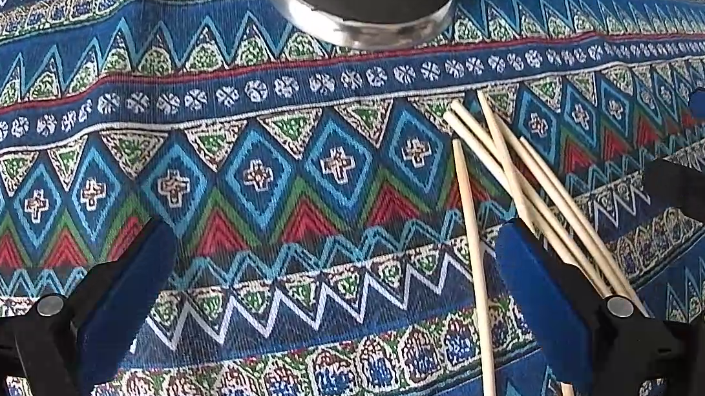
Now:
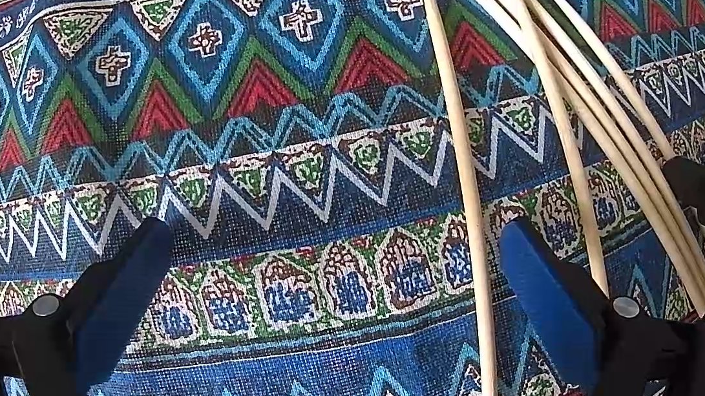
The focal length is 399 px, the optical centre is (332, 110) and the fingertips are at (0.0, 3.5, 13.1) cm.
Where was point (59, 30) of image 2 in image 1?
[119, 148]
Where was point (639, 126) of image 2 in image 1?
[591, 238]
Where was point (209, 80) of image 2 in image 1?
[263, 211]
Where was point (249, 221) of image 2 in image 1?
[302, 323]
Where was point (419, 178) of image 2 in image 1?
[428, 289]
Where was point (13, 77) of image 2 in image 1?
[65, 180]
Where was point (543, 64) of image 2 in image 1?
[519, 197]
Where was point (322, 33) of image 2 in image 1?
[355, 177]
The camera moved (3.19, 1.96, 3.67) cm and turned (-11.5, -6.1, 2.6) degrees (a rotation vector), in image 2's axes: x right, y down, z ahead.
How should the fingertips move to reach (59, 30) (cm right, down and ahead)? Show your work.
Match in image 1: (119, 148)
Lens distortion: too large to triangulate
Estimated depth ~ 12.9 cm
Right of the camera ~ -10.8 cm
Down from the camera ~ -3.2 cm
From the fingertips = (right, down, depth) - fingertips = (-10.8, -3.2, 12.9) - (0.0, 3.5, 13.1) = (-10.8, -6.7, -0.2) cm
Between the fingers? no
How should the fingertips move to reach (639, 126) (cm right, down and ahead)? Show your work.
Match in image 1: (591, 238)
Lens distortion: too large to triangulate
Estimated depth ~ 12.2 cm
Right of the camera ~ 12.0 cm
Down from the camera ~ 0.6 cm
From the fingertips = (right, down, depth) - fingertips = (12.0, 0.6, 12.2) - (0.0, 3.5, 13.1) = (12.0, -2.9, -0.9) cm
Between the fingers? no
